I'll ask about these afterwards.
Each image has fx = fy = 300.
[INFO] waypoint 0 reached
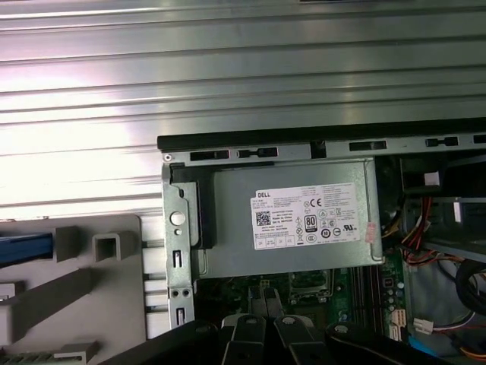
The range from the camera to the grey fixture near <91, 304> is 36 centimeters.
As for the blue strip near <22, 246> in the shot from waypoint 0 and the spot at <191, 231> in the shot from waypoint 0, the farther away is the blue strip near <22, 246> in the shot from waypoint 0.
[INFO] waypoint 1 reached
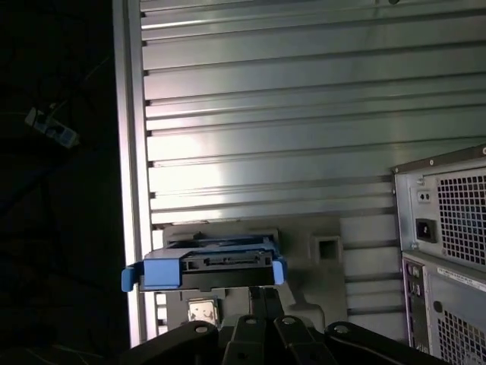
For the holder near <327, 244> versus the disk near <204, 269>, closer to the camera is the disk.
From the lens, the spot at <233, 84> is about 38 centimeters away.
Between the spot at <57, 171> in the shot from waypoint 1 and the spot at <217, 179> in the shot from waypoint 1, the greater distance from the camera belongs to the spot at <57, 171> in the shot from waypoint 1.
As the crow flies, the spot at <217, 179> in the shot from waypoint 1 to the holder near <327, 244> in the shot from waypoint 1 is 15 centimeters.
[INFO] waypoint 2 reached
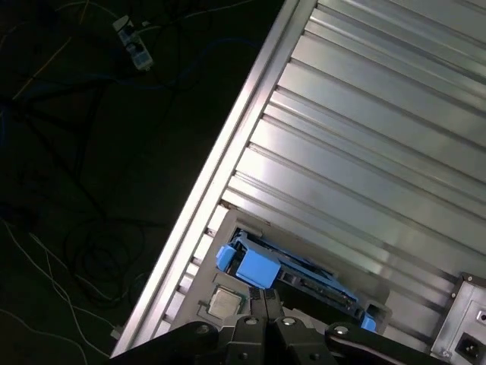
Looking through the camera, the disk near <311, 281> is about 22 centimeters away.
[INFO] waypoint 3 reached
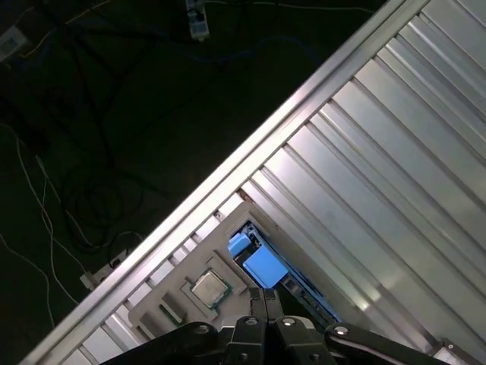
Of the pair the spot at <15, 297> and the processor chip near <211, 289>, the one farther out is the spot at <15, 297>.
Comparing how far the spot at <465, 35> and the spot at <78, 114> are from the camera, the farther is the spot at <78, 114>.
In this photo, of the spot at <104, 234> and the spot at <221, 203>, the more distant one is the spot at <104, 234>.
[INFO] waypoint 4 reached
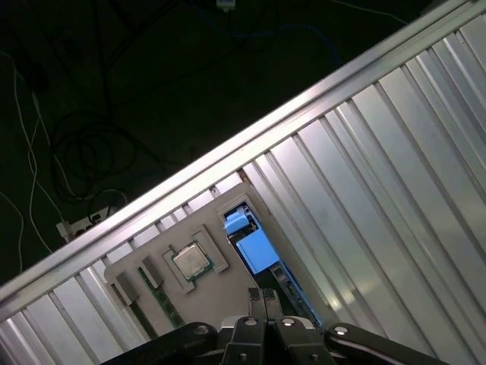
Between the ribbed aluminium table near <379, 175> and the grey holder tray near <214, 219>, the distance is 21 centimeters.
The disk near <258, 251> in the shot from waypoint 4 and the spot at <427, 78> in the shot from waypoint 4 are 32 centimeters apart.
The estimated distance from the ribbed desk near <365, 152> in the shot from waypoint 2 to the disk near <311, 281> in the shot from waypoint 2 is 21 centimeters.
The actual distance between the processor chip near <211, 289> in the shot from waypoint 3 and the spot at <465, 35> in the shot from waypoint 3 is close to 44 centimeters.
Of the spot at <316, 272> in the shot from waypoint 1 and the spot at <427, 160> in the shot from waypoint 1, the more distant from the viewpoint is the spot at <316, 272> in the shot from waypoint 1.
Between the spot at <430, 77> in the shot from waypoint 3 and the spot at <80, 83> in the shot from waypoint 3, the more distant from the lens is the spot at <80, 83> in the shot from waypoint 3.
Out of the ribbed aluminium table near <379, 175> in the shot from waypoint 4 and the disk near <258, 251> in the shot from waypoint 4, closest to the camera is the disk.
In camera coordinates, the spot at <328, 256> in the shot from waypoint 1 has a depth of 34 centimeters.
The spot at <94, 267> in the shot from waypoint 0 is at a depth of 36 centimeters.
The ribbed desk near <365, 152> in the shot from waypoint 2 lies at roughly 37 centimeters from the camera.
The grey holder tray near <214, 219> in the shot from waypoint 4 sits 36 centimeters from the camera.
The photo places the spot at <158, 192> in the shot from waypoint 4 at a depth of 37 centimeters.
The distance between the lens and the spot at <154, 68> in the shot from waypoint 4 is 118 centimeters.
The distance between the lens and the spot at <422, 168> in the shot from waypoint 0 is 22 centimeters.
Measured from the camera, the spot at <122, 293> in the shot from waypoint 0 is 36 centimeters away.
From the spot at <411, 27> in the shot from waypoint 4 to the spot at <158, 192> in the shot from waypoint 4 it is 37 centimeters.
